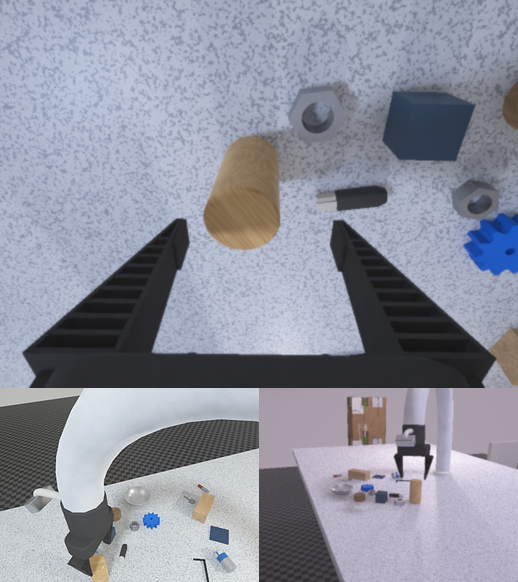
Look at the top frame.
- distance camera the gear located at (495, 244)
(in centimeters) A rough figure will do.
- I'd say 24 cm.
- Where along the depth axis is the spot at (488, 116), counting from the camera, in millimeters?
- The depth is 207 mm.
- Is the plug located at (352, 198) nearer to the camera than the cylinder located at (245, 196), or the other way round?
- The cylinder, it seems.
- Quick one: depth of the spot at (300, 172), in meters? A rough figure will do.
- That's 0.23 m.
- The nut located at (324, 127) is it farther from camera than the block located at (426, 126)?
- yes
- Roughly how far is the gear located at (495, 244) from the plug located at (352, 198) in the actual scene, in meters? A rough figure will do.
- Approximately 0.12 m.
